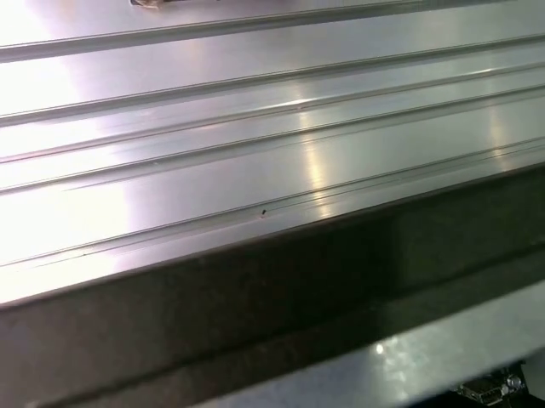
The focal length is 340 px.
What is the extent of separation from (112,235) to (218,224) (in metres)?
0.062

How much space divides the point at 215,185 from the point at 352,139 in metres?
0.098

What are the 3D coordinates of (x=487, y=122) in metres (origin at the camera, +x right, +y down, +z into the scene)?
(0.160, -0.064, 0.247)

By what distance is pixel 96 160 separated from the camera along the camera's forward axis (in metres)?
0.195

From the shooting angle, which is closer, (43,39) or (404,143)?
(43,39)

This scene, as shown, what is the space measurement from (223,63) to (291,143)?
0.066 metres

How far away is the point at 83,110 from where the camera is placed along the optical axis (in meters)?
0.192

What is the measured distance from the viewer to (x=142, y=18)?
0.204m

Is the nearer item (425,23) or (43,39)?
(43,39)

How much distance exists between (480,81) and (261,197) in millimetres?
187

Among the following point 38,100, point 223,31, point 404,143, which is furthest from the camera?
point 404,143

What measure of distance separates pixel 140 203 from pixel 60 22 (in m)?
0.115

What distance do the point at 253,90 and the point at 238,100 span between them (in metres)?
0.012

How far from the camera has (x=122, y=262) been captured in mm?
198

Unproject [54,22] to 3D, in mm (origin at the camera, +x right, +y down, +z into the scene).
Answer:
(-126, -108, 194)

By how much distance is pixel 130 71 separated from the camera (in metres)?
0.199

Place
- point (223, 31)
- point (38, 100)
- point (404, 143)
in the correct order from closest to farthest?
point (38, 100)
point (223, 31)
point (404, 143)

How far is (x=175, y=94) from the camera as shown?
20.3 cm

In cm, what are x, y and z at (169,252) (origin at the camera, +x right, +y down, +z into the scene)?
(-6.2, 2.6, 20.4)

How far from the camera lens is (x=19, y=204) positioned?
191 millimetres

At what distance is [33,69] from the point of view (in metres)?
0.188

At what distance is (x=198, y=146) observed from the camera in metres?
0.207

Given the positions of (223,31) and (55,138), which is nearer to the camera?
(55,138)
